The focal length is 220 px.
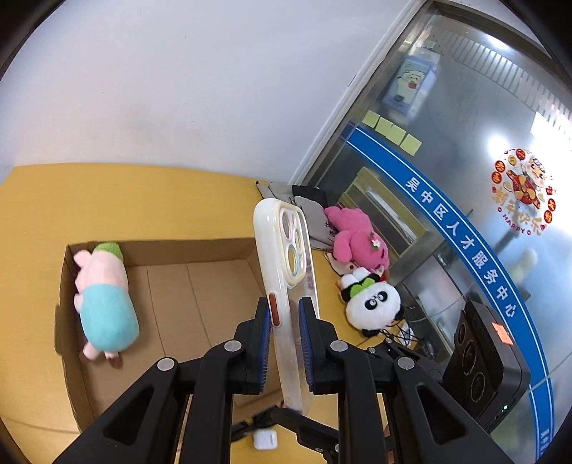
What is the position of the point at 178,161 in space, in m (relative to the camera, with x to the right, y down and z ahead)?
(-0.398, -0.320, 0.732)

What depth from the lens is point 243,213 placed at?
73.9 cm

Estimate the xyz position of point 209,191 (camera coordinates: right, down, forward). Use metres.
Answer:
(-0.261, -0.193, 0.739)

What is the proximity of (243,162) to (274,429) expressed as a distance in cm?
92.3

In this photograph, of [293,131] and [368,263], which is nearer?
[368,263]

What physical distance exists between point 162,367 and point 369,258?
698mm

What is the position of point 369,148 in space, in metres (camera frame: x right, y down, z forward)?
(0.402, -0.449, 0.895)

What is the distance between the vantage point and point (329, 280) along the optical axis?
2.342 ft

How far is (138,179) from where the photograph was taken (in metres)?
0.588

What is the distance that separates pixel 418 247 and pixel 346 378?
2.868ft

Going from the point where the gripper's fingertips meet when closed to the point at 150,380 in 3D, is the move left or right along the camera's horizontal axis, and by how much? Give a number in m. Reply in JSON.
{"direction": "left", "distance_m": 0.045}

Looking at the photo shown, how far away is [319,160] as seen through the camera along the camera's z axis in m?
1.043

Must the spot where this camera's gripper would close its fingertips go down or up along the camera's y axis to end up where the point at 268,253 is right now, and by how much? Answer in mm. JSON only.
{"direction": "up", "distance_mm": 31}

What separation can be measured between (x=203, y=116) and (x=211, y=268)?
0.539 meters

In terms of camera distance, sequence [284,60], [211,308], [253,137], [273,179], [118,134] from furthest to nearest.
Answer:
[273,179], [253,137], [284,60], [118,134], [211,308]

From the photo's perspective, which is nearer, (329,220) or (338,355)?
(338,355)

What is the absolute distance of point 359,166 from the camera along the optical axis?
0.951 m

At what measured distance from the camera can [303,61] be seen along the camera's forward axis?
61.7 cm

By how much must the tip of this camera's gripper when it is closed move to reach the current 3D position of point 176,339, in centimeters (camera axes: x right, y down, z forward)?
(-19.8, 14.1, 21.6)

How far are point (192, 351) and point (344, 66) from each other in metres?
1.115

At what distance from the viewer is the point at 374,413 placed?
0.044 meters

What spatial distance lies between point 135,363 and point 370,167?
1069mm

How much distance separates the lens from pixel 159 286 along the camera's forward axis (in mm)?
400

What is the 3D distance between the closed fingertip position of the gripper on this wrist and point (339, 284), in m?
0.624

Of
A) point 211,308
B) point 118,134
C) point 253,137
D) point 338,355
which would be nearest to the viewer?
point 338,355

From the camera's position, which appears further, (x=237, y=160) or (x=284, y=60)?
(x=237, y=160)

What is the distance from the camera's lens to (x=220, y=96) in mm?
612
